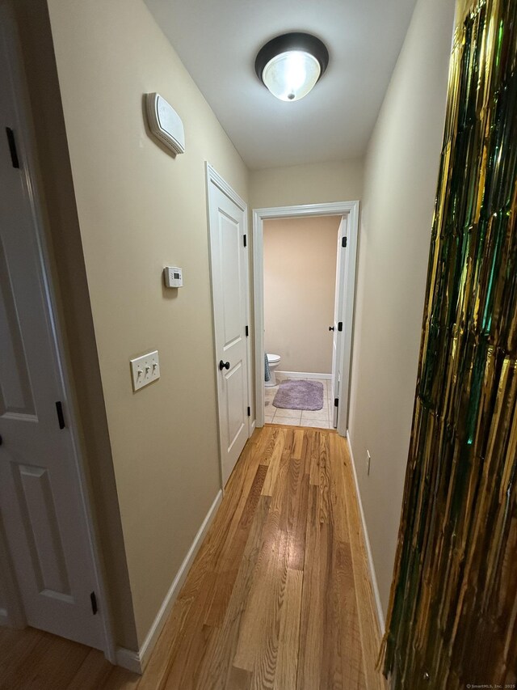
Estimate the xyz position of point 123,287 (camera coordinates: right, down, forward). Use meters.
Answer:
(-0.46, -0.20, 0.89)

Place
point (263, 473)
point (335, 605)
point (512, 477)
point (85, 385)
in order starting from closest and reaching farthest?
point (512, 477), point (85, 385), point (335, 605), point (263, 473)

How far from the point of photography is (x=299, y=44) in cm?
112

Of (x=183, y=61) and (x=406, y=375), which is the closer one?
(x=406, y=375)

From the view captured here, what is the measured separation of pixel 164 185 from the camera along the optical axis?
111 cm

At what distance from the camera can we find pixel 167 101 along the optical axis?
1122 millimetres

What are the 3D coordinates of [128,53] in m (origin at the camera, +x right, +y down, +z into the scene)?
(-0.44, -0.99, 0.89)

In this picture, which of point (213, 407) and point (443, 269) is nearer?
point (443, 269)

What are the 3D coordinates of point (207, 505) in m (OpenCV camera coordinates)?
(-0.31, 0.98, 1.61)

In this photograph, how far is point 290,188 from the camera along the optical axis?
227cm

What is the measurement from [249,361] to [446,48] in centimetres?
213

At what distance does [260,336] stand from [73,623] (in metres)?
2.08

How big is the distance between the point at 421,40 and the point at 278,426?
2.73 meters

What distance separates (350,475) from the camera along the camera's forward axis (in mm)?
2059

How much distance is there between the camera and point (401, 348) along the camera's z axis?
1031 millimetres

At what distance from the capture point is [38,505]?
946 millimetres

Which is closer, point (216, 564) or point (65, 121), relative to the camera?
point (65, 121)

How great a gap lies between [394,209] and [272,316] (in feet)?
9.96

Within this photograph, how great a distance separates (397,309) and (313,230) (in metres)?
3.10

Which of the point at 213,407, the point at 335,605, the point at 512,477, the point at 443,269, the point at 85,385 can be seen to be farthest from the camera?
the point at 213,407

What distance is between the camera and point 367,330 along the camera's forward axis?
1.76 metres

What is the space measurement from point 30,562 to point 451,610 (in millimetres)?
1418

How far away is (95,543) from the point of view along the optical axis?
35.6 inches
